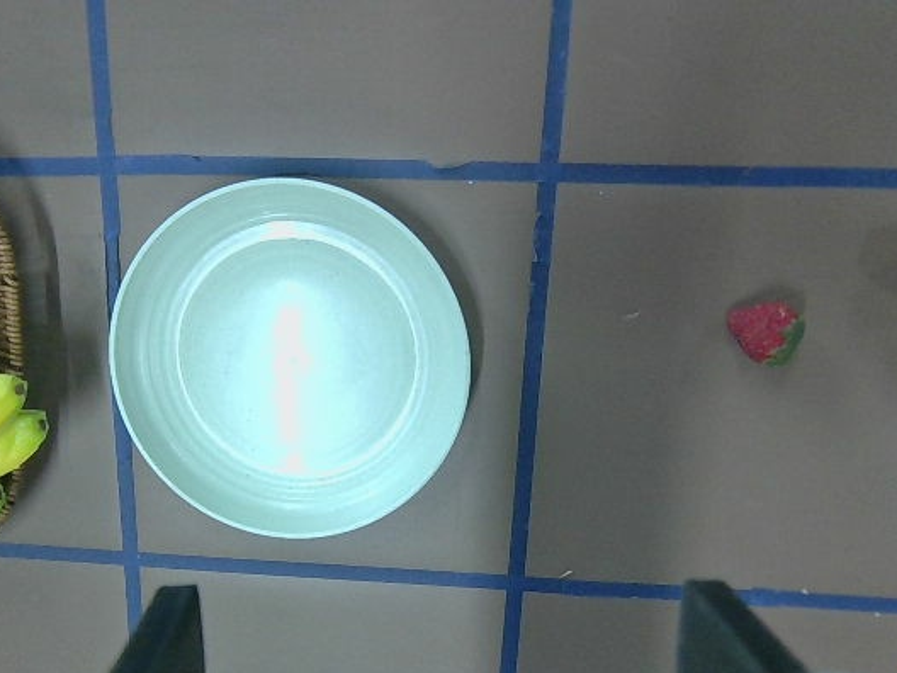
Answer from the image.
Is the mint-green plate at [291, 352]'s width under 90 millimeters?
a: Yes b: No
Answer:
b
